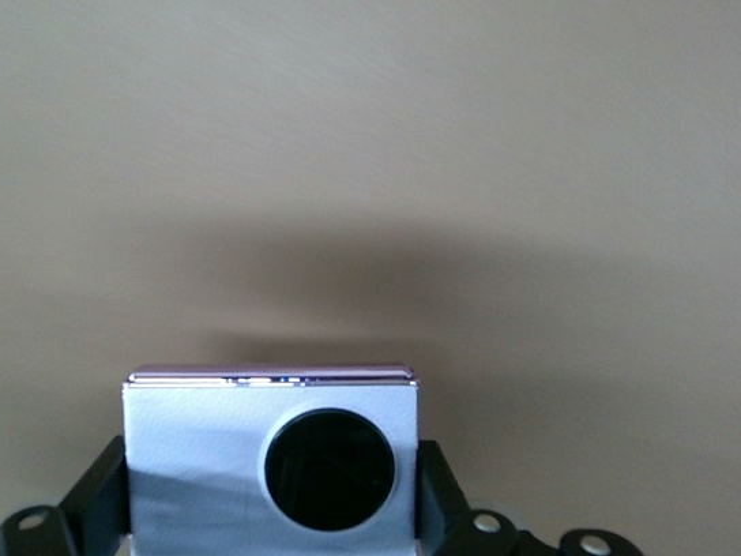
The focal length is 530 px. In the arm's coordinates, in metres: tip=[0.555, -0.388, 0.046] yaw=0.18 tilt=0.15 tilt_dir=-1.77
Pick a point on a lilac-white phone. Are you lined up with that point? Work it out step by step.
Lilac-white phone: pixel (271, 455)
Spot straight below the gripper: (276, 456)
Error right in the image ~ 0.003 m
Error up in the image ~ 0.022 m
Image right, in the arm's axes = (cos(yaw), sin(yaw)) = (cos(0.18), sin(0.18)) = (0.984, 0.179)
Image up, in the arm's axes = (-sin(yaw), cos(yaw)) = (-0.179, 0.984)
Move = error right * image right + error up * image up = 0.003 * (0.984, 0.179) + 0.022 * (-0.179, 0.984) = (-0.001, 0.022) m
Target = tip + move = (0.555, -0.388) + (-0.001, 0.022) = (0.554, -0.366) m
Length of the move = sqrt((-0.001)**2 + 0.022**2) = 0.022 m
Lined up (within 0.02 m)? 0.022 >= 0.02, so no
